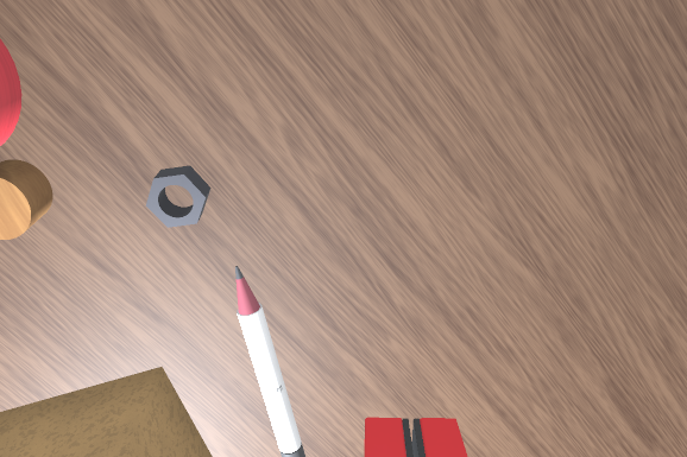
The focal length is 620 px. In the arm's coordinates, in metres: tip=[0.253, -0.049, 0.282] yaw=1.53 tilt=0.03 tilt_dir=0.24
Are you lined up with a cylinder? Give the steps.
Cylinder: pixel (6, 200)
Spot straight below the gripper: (363, 112)
Gap right in the image ≈ -0.165 m
Gap up in the image ≈ -0.034 m
Image right, in the arm's axes = (cos(yaw), sin(yaw)) = (cos(1.53), sin(1.53)) = (0.041, 0.999)
Image up, in the arm's axes = (-sin(yaw), cos(yaw)) = (-0.999, 0.041)
Move = gap right × image right + gap up × image up = -0.165 × (0.041, 0.999) + (-0.034) × (-0.999, 0.041) = (0.027, -0.166) m
New position = tip + move = (0.253, -0.049) + (0.027, -0.166) = (0.280, -0.215) m
Distance to move = √(0.027² + (-0.166)²) = 0.168 m
Lined up (within 0.02 m)? 0.168 ≥ 0.02, so no
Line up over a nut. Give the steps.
Nut: pixel (169, 208)
Spot straight below the gripper: (363, 112)
Gap right in the image ≈ -0.095 m
Gap up in the image ≈ -0.045 m
Image right, in the arm's axes = (cos(yaw), sin(yaw)) = (cos(1.53), sin(1.53)) = (0.041, 0.999)
Image up, in the arm's axes = (-sin(yaw), cos(yaw)) = (-0.999, 0.041)
Move = gap right × image right + gap up × image up = -0.095 × (0.041, 0.999) + (-0.045) × (-0.999, 0.041) = (0.041, -0.097) m
New position = tip + move = (0.253, -0.049) + (0.041, -0.097) = (0.294, -0.146) m
Distance to move = √(0.041² + (-0.097)²) = 0.105 m
Lined up already (within 0.02 m)? 0.105 ≥ 0.02, so no
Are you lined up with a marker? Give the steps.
Marker: pixel (269, 374)
Spot straight below the gripper: (363, 112)
Gap right in the image ≈ -0.050 m
Gap up in the image ≈ -0.141 m
Image right, in the arm's axes = (cos(yaw), sin(yaw)) = (cos(1.53), sin(1.53)) = (0.041, 0.999)
Image up, in the arm's axes = (-sin(yaw), cos(yaw)) = (-0.999, 0.041)
Move = gap right × image right + gap up × image up = -0.050 × (0.041, 0.999) + (-0.141) × (-0.999, 0.041) = (0.139, -0.056) m
New position = tip + move = (0.253, -0.049) + (0.139, -0.056) = (0.392, -0.105) m
Distance to move = √(0.139² + (-0.056)²) = 0.150 m
Lined up (within 0.02 m)? 0.150 ≥ 0.02, so no
